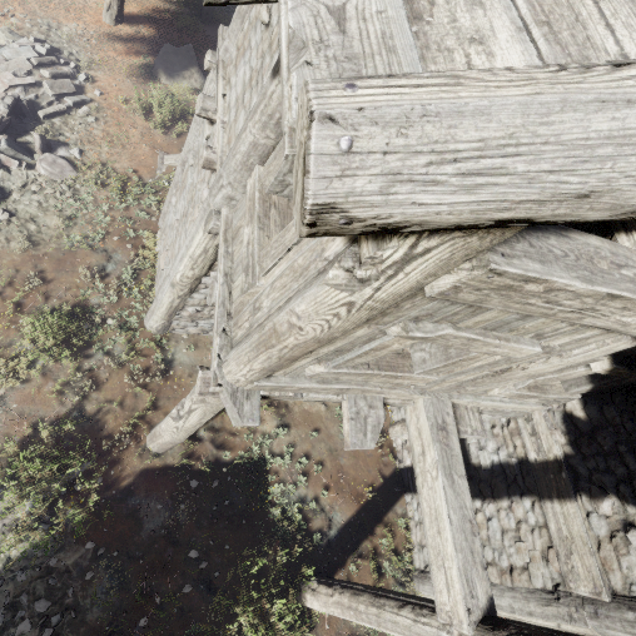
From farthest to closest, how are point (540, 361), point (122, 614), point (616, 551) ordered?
point (122, 614) → point (616, 551) → point (540, 361)

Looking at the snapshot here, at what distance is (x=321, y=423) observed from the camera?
27.9ft

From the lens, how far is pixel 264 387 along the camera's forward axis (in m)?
4.06

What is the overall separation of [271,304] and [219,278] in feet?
4.38

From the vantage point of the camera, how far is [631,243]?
320cm

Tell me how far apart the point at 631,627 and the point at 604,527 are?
966mm

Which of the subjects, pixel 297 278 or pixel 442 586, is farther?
pixel 442 586

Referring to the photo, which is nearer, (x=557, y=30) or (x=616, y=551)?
(x=557, y=30)

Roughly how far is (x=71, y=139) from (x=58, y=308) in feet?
16.6

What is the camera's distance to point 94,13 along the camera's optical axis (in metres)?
12.4

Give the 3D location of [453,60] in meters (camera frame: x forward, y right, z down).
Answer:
(1.81, 0.64, -1.21)

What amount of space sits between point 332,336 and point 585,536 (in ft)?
16.2

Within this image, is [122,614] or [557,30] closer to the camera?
[557,30]

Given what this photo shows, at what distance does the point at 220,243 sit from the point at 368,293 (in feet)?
9.38

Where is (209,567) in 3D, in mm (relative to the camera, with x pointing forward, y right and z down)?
(6762, -1760, 3986)

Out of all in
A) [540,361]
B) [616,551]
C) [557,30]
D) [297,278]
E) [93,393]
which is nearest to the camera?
[557,30]

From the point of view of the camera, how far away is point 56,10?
11.9 m

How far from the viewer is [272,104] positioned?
348 centimetres

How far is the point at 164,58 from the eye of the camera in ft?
40.0

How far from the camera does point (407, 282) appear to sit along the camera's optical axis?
2079 mm

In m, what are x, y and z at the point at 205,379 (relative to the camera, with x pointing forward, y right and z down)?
(4.01, -1.12, 0.60)

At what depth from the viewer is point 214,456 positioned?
7.58 metres

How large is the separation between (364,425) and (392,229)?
11.6ft
